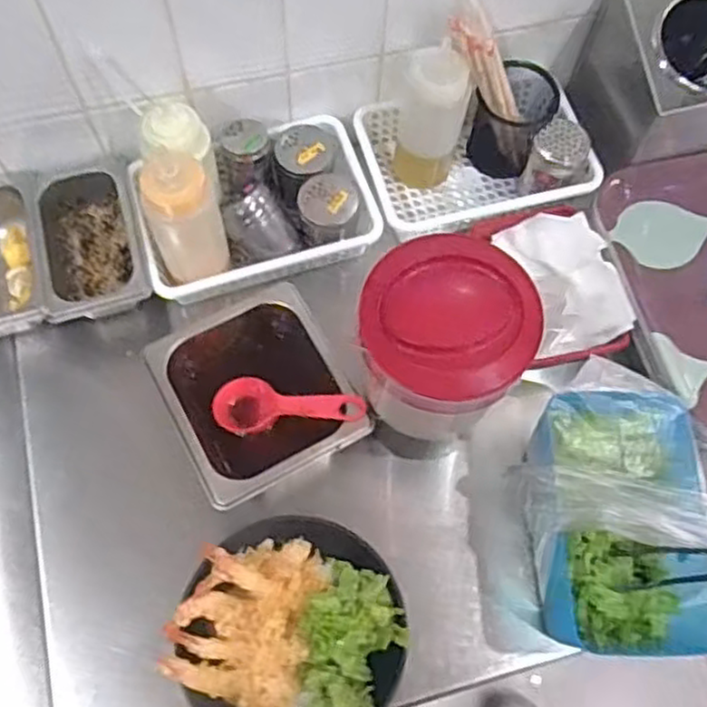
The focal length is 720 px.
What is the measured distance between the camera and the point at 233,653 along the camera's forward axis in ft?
1.909

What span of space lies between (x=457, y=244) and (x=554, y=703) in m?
1.370

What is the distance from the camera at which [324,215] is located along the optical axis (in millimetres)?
751

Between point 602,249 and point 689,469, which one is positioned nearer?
point 689,469

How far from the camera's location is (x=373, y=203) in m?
0.782

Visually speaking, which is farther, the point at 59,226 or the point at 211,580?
the point at 59,226

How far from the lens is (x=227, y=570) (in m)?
0.609

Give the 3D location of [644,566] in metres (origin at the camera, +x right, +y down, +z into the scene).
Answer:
(0.261, 0.191, 0.646)

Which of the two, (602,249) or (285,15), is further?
(602,249)

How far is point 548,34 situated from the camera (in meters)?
0.815

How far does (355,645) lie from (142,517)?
35.9cm

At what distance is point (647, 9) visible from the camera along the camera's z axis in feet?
2.453

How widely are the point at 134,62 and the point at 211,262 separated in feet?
0.658

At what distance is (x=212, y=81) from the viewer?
0.726 meters

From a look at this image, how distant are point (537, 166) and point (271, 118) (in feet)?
0.977

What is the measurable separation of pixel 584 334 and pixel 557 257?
0.088 meters

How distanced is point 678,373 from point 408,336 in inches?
12.95

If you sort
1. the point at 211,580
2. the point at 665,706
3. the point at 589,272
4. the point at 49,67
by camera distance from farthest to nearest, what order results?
the point at 665,706, the point at 589,272, the point at 49,67, the point at 211,580

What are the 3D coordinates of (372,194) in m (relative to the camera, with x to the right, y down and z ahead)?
(0.021, -0.174, 0.789)

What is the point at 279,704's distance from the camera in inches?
22.82

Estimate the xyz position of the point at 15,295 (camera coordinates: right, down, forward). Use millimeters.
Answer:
(-355, -61, 761)

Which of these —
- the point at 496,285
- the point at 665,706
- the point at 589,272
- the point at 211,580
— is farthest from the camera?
the point at 665,706

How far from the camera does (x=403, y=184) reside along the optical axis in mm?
853
